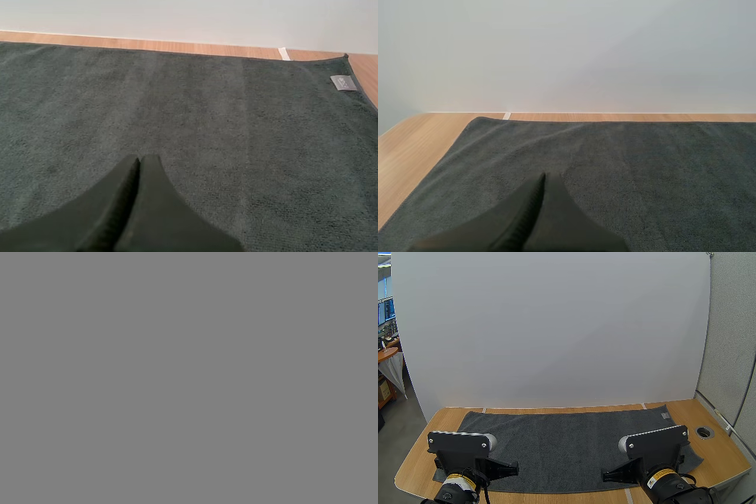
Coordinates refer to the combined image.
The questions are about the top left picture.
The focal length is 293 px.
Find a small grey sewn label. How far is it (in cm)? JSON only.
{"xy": [342, 82], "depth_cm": 39.9}
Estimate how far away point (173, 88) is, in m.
0.373
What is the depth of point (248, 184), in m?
0.259
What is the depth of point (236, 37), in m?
0.470
